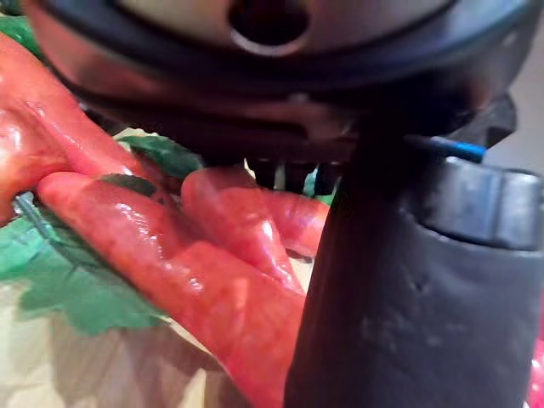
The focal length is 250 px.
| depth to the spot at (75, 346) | 9 centimetres. |
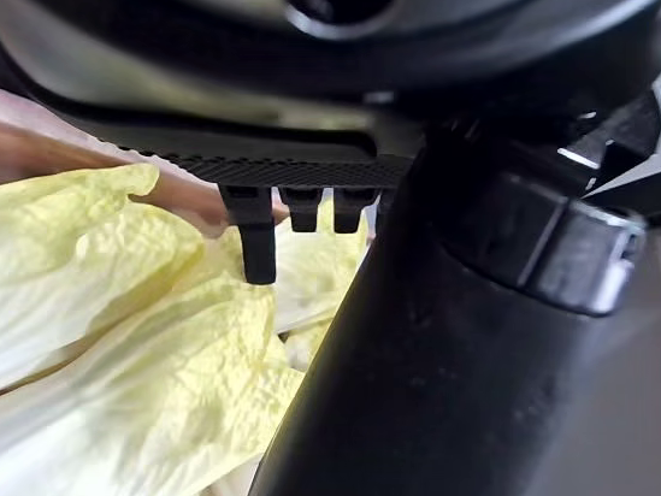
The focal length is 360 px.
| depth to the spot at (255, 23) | 4 centimetres. |
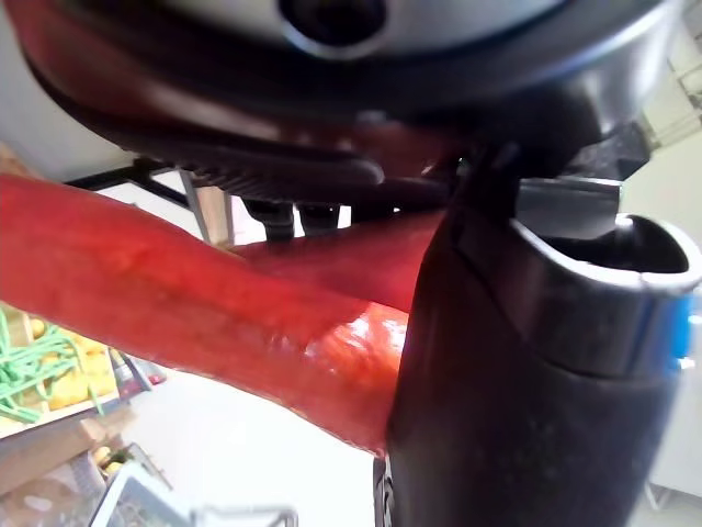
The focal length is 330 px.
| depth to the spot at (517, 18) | 4 centimetres. |
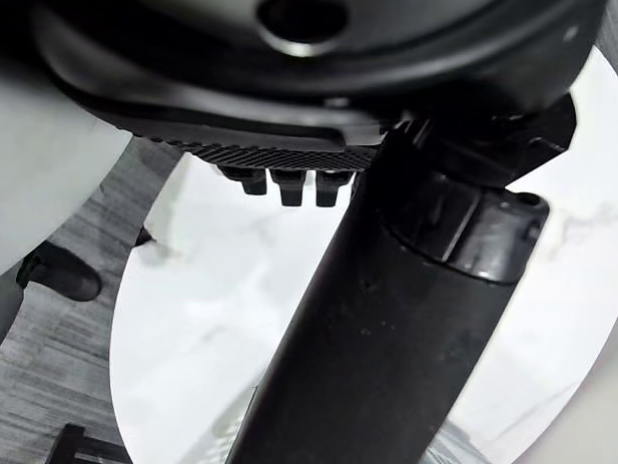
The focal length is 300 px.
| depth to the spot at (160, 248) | 27 centimetres. |
